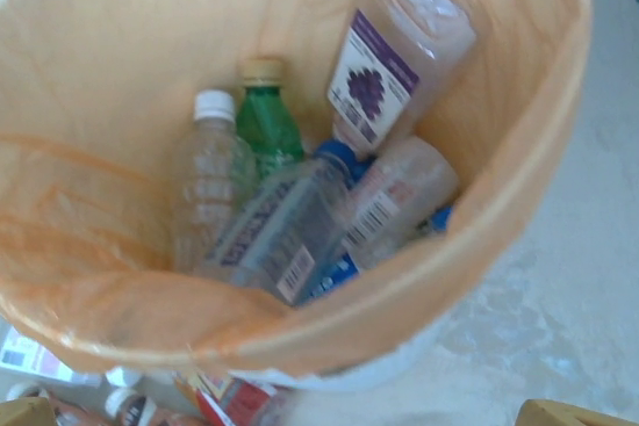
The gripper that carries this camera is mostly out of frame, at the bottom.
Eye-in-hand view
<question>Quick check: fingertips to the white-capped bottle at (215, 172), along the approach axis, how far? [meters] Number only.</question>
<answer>0.236</answer>
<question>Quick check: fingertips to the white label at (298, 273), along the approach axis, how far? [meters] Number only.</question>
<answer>0.167</answer>
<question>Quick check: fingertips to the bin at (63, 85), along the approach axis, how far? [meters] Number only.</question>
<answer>0.212</answer>
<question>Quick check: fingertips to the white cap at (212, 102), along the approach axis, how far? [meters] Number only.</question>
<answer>0.279</answer>
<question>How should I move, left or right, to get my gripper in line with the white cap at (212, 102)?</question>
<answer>left</answer>
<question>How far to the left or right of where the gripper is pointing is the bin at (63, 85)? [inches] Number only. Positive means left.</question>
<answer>5.1</answer>
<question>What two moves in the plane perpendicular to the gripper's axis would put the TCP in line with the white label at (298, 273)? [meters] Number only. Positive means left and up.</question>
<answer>[-0.007, -0.058]</answer>
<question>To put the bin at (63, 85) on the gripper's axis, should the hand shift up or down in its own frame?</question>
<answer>up</answer>
